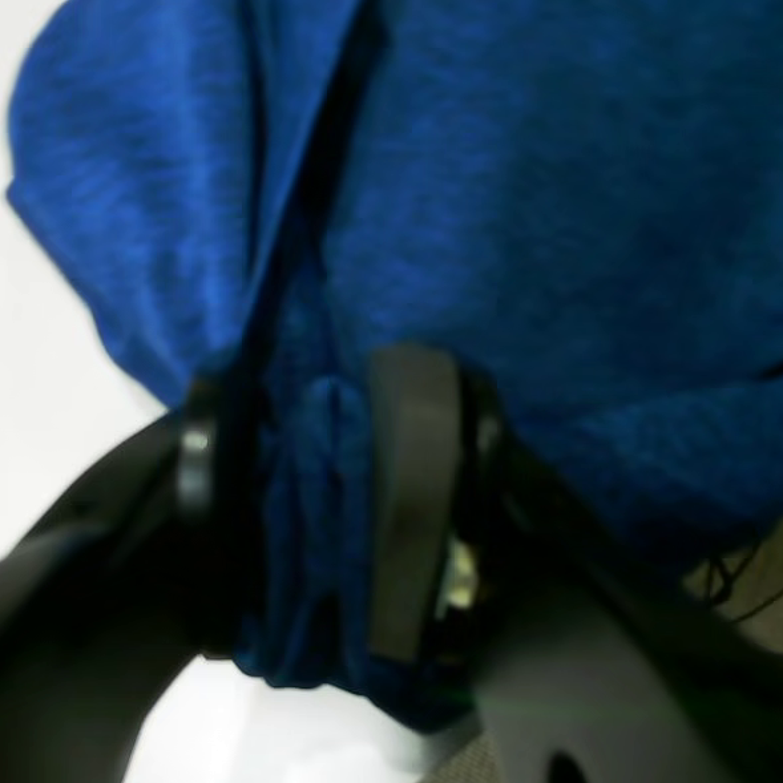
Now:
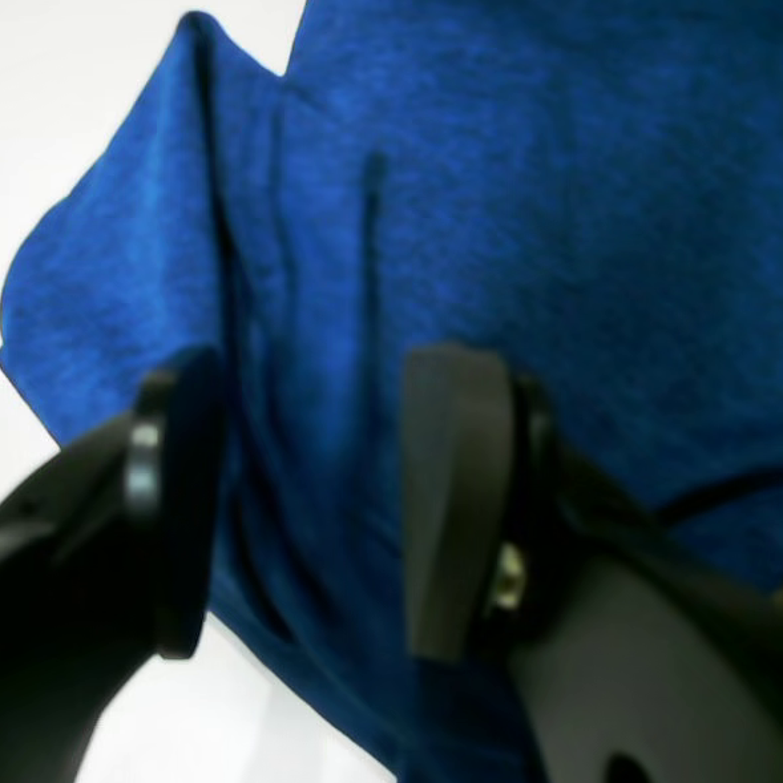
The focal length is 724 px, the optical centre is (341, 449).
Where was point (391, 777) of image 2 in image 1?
hidden
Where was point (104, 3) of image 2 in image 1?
out of view
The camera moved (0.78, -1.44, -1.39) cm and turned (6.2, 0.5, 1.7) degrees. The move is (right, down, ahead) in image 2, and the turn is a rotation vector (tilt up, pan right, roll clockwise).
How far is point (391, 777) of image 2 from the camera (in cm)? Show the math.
In image 1: hidden, so can't triangulate
Estimated depth ≈ 15.5 cm
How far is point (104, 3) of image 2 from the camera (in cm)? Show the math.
In image 1: out of view, so can't triangulate
Estimated depth ≈ 22.8 cm
